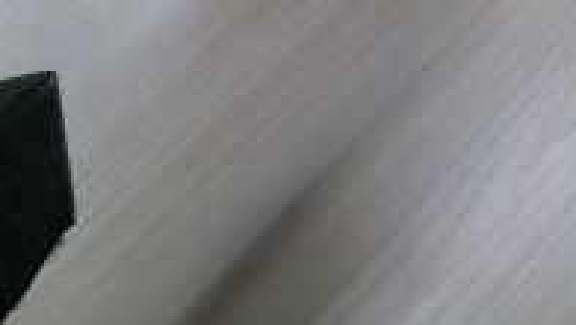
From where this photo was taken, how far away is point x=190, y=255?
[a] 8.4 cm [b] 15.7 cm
b
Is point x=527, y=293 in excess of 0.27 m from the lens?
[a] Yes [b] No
b
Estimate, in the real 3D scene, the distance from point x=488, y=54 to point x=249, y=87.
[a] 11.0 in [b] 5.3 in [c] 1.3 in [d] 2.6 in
d
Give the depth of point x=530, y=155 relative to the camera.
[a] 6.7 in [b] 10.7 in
a
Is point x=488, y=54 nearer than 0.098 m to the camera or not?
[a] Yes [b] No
b
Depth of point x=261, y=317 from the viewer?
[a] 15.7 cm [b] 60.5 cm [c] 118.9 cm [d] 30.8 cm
a
